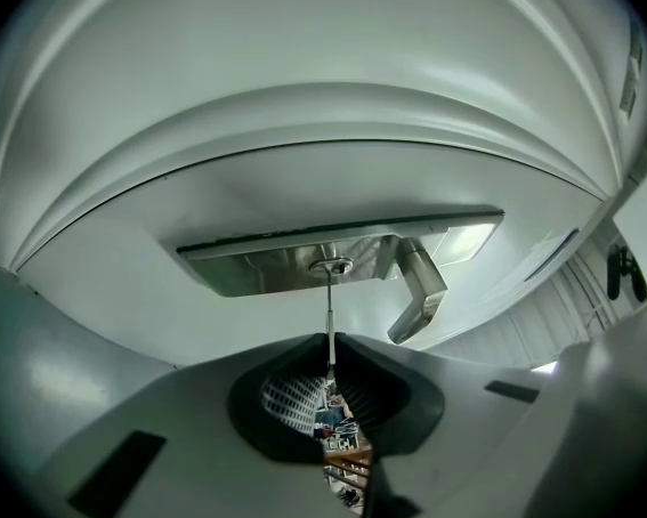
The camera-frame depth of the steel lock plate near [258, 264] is five inches.
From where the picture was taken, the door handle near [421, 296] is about five inches away.
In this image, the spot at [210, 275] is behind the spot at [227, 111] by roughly three inches.
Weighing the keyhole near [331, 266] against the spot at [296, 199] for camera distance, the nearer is the spot at [296, 199].
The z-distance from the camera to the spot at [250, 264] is five inches.
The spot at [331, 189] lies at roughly four inches from the camera.
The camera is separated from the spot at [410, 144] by three inches.
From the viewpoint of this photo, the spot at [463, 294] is thirteen inches away.
